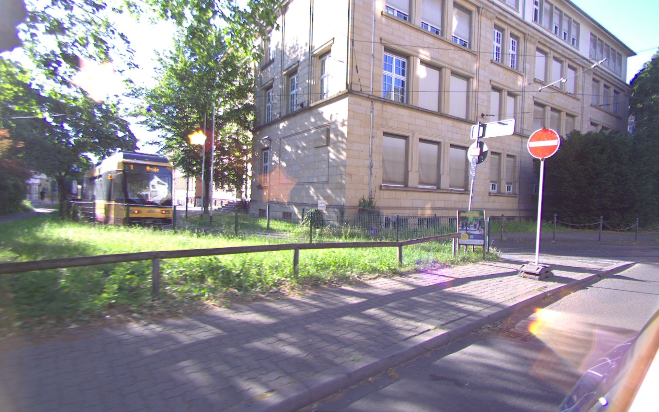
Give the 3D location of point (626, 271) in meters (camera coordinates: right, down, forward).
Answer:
(7.08, 1.57, 8.00)

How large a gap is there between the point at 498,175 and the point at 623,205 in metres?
6.95

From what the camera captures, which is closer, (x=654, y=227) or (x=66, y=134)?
(x=654, y=227)

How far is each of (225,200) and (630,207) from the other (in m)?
33.8

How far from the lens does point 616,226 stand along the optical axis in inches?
819

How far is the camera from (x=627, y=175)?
1903cm

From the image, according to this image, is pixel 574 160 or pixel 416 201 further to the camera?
pixel 574 160

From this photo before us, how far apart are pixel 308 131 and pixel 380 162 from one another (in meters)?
4.36

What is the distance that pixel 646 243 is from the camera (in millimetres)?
14674

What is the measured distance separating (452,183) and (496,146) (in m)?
4.65

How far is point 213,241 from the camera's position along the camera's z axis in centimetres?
962

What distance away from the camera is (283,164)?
20.7 meters

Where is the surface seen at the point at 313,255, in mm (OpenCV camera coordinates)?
(-247, 1101, 7332)

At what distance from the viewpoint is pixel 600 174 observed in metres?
19.6

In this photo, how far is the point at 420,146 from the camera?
18207mm

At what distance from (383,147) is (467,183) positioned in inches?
286

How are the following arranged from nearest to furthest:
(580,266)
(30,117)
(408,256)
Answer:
(408,256)
(580,266)
(30,117)

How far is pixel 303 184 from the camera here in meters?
18.5

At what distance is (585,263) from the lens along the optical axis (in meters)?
8.47

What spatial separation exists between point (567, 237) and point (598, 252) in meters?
3.81

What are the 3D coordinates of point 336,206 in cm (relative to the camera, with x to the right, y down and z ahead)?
(53, 18, 1577)

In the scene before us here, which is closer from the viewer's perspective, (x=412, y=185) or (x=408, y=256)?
(x=408, y=256)

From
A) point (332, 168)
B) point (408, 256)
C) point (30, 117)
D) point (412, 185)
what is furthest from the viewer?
point (30, 117)
